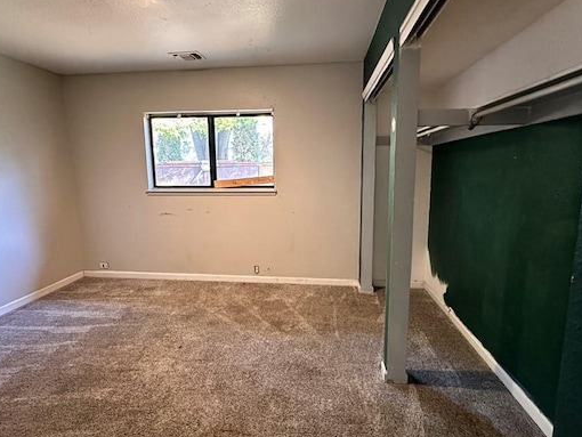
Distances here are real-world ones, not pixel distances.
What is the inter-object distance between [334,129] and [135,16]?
2057mm

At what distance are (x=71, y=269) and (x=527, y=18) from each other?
16.1 feet

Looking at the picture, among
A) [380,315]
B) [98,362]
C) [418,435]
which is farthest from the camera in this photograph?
[380,315]

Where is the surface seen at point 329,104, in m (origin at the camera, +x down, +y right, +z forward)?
(-1.27, 0.43, 3.23)

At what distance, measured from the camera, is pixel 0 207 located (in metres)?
2.94

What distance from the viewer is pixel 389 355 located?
194 cm

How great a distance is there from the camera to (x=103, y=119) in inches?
139

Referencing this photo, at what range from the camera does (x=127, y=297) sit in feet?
10.8

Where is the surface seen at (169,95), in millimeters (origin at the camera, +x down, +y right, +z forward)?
(-1452, -1422, 3426)

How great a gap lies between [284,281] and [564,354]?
3.22 meters

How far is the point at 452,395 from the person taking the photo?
1840 mm

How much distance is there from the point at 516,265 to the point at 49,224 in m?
4.48

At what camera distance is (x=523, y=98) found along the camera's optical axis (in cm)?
149

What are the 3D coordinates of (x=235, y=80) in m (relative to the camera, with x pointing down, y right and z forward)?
(-1.57, -0.63, 3.30)

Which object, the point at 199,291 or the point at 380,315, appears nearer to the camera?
the point at 380,315

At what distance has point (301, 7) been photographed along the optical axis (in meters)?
2.03

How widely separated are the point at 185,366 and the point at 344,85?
3.02m

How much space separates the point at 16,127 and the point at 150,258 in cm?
193

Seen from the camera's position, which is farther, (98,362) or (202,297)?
(202,297)

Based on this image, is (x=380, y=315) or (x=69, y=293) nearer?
(x=380, y=315)

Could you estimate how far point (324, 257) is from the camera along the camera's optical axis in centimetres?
353

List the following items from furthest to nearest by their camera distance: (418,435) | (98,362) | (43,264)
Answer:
1. (43,264)
2. (98,362)
3. (418,435)

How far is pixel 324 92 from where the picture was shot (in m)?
3.22
